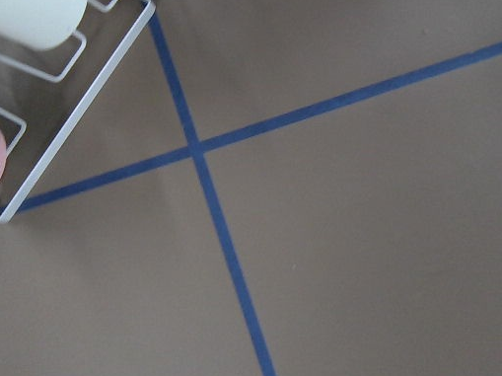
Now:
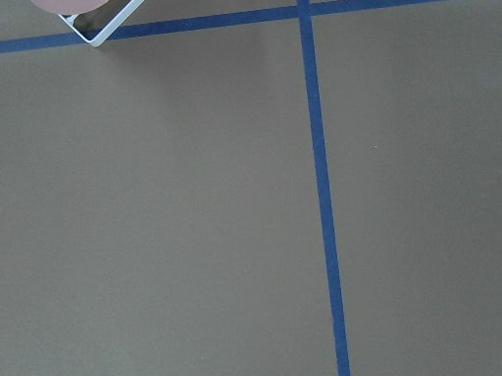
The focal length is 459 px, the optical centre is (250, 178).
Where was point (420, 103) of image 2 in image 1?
[328, 215]
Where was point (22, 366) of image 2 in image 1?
out of view
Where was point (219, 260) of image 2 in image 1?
out of view
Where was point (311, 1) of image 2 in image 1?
[200, 139]
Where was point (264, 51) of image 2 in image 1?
[165, 195]
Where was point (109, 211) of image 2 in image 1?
out of view
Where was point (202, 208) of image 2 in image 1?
[132, 364]
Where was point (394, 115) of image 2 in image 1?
[305, 233]
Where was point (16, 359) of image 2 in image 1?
out of view
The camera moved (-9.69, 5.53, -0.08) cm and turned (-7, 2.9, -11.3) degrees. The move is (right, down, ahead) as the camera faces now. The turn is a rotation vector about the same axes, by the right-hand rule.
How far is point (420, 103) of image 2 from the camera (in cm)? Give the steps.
Match in image 1: (328, 215)
Lens distortion: small
With the camera's turn undone = (328, 215) rotated by (7, -2.9, 11.3) degrees = (301, 171)
Disparity in x = 301 − 420 = -119 px
Pixels from centre = 301 − 250 = 51 px
Depth = (focal length × move right − pixels from centre × move ahead) / disparity = (459 × (-9.69) − 51 × (-0.08)) / (-119) = (-4447.71 − (-4.08)) / (-119) = -4443.63 / (-119) = 37.3 cm
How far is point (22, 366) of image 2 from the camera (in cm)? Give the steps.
Match in image 1: out of view, so can't triangulate
Estimated depth ≈ 38.2 cm
